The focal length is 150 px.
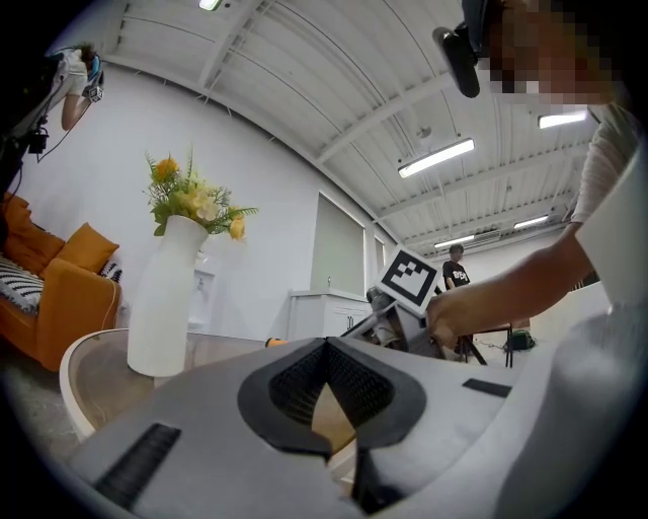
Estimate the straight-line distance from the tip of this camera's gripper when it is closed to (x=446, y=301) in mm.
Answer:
160

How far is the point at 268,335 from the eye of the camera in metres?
1.276

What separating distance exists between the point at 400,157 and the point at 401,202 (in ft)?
3.718

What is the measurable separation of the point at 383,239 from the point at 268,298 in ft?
11.589

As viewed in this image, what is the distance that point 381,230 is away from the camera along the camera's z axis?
13.031 feet

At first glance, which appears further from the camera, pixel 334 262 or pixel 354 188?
pixel 354 188

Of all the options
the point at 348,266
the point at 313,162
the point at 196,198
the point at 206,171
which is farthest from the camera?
the point at 348,266

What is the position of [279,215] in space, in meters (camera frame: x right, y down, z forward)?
(-0.518, -0.508, 1.680)

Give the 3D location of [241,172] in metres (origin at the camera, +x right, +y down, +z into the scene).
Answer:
(-0.904, -0.939, 1.404)

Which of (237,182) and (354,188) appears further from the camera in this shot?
(354,188)

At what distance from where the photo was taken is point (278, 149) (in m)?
1.872

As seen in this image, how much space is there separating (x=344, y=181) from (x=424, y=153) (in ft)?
4.798

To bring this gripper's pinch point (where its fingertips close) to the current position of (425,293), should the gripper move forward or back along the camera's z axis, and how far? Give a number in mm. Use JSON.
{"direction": "forward", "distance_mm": 41}

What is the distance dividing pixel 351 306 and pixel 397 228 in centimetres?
336.5

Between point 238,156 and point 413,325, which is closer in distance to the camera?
point 413,325

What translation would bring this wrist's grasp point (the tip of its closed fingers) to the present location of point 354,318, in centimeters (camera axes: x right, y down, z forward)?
(28.8, 53.8, 134.4)

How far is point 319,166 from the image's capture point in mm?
2211

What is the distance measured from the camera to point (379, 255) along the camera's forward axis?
12.472 feet

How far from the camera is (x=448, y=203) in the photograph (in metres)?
2.844

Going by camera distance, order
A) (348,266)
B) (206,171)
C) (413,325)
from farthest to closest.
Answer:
(348,266) → (206,171) → (413,325)

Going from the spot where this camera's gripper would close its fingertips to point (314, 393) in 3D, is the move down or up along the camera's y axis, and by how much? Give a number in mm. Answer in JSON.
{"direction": "down", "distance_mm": 34}

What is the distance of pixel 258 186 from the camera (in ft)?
5.050

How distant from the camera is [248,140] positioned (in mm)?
1525

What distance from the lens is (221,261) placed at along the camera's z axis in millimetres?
1128

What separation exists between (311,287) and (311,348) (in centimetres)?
182.3

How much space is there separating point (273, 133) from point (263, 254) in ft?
5.608

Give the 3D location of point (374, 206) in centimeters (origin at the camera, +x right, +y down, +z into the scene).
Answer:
(111.0, -121.1, 327.8)
